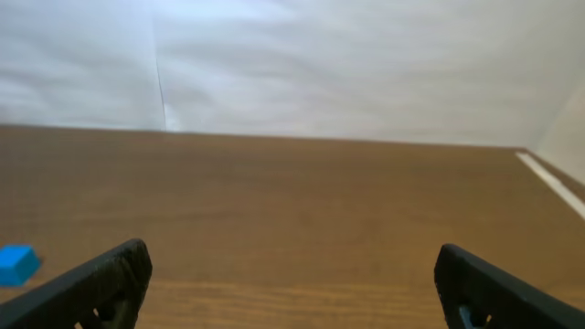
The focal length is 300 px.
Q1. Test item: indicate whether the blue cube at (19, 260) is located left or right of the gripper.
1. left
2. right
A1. 1. left

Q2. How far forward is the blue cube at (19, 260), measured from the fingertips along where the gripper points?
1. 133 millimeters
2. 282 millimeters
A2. 1. 133 millimeters

